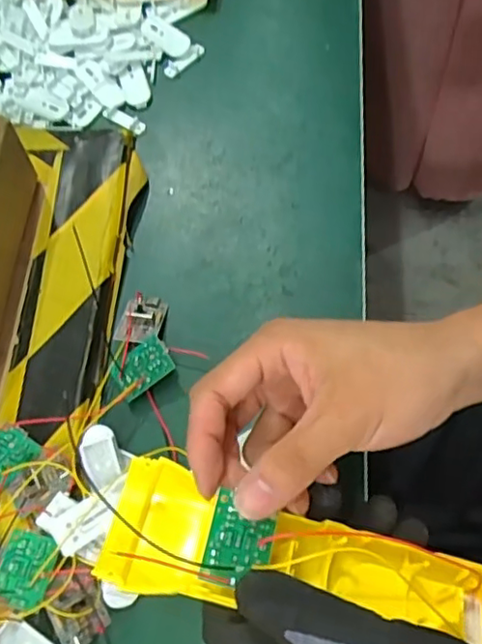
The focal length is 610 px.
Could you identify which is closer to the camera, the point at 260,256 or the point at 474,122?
the point at 260,256

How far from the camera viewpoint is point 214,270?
39.9cm

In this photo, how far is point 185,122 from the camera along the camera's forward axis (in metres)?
0.447

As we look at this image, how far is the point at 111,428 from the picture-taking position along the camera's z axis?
0.359m

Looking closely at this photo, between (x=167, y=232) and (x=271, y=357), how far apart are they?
0.569 feet

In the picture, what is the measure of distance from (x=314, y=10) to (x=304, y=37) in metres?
0.032

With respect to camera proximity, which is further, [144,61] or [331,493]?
[144,61]

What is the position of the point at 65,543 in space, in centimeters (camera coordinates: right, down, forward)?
(-9.0, 11.4, 32.0)

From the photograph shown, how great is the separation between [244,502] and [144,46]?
1.222 ft

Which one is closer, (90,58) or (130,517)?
(130,517)

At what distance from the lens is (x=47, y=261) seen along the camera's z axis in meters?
0.399

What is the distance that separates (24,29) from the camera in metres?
0.477

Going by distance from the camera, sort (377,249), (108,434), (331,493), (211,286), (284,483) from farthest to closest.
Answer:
1. (377,249)
2. (211,286)
3. (108,434)
4. (331,493)
5. (284,483)

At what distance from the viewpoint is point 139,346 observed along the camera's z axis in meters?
0.370

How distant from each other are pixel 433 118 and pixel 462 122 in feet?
0.185

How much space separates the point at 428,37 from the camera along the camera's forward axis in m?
0.833

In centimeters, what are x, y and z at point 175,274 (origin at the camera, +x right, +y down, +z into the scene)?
(-4.3, -3.1, 40.2)

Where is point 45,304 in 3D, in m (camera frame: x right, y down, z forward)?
(-0.122, -0.011, 0.388)

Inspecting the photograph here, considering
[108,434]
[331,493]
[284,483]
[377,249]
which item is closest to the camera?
[284,483]

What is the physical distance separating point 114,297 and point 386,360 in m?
0.202

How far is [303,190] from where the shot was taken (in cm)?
41.4

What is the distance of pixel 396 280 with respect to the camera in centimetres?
121.8

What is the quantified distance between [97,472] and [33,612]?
0.074 metres
